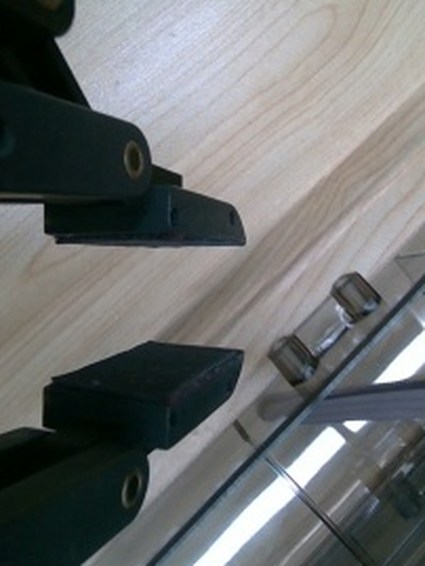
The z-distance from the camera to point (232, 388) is 3.7 inches.
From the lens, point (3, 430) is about 6.1 inches away.
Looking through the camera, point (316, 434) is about 7.0 inches away.
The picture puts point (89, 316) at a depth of 6.2 inches.
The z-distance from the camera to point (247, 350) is 6.7 inches.
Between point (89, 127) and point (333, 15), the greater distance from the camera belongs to point (333, 15).
